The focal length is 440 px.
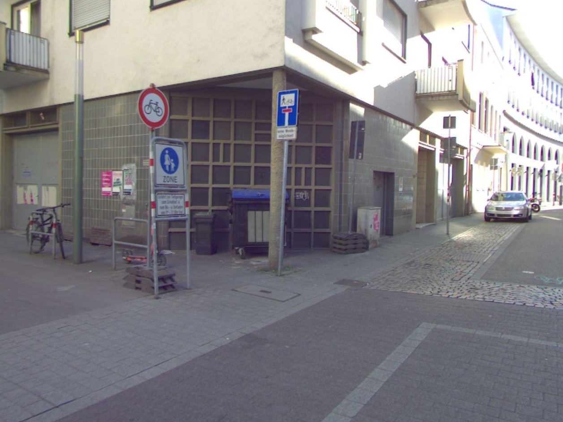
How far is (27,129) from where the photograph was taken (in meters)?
12.8

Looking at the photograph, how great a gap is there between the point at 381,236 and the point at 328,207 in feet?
5.87

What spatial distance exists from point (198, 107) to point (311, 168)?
3037mm

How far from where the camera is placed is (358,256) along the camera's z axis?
10.1 m

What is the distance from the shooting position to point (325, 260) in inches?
370

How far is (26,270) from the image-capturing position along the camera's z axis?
7.61 meters

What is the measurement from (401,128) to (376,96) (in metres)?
2.69

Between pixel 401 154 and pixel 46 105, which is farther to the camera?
pixel 401 154

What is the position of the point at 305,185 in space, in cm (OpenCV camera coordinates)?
(57, -59, 1082)

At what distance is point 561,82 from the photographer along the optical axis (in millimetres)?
62119

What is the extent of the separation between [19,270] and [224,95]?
221 inches

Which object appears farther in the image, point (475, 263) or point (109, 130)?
point (109, 130)

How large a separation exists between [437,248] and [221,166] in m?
5.89

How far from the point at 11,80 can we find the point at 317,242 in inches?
389

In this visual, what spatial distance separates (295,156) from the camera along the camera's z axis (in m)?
10.7

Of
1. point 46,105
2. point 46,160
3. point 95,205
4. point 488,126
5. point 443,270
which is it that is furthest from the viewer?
point 488,126

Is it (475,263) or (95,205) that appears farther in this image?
(95,205)

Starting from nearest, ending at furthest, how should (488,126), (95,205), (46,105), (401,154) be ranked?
(95,205)
(46,105)
(401,154)
(488,126)

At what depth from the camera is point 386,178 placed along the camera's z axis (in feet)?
46.8

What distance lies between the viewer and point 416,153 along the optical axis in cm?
1612

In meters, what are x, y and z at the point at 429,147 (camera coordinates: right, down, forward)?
(6.04, -2.52, 19.07)

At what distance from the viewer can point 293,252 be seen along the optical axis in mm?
10280

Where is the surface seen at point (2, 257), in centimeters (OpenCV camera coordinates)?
(-586, 96, 883)
